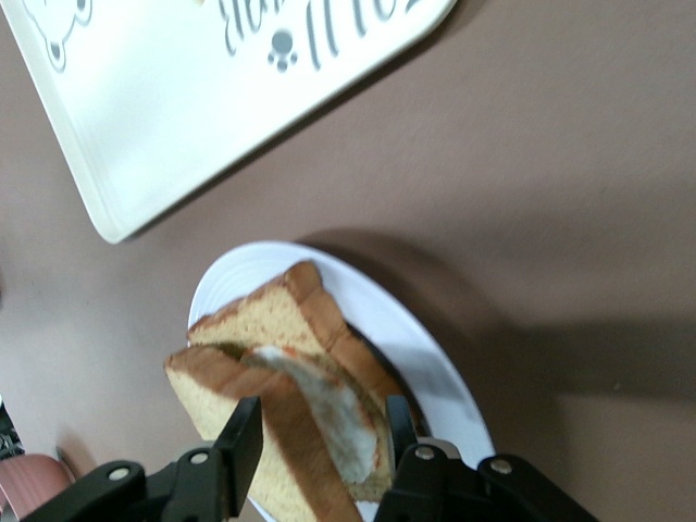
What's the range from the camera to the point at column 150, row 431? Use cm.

Roughly 47.6 centimetres.

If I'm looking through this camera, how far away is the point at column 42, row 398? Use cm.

Roughly 75.0 centimetres.

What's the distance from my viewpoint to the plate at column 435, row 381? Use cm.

Roughly 17.5 centimetres.

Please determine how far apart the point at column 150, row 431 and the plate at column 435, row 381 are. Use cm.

Roughly 42.5 centimetres.

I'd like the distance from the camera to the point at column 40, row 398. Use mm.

Roughly 761 millimetres.

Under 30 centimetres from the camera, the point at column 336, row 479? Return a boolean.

True

